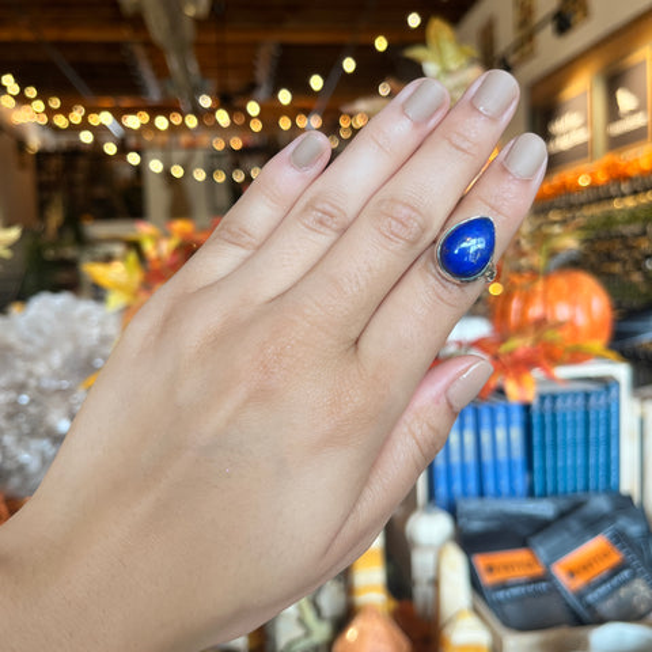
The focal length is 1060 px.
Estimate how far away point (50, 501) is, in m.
0.271
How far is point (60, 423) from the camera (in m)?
0.408
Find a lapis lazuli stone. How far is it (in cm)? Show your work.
Location: (467, 249)
Opposite edges: (450, 276), (489, 218)
Apparent span = sqrt((489 - 450)^2 + (276 - 218)^2) = 70 px
Actual span ≈ 1.9 cm
Depth = focal length * actual span / apparent span = 1060 * 1.9 / 70 = 28.8 cm
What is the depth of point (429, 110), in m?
0.299
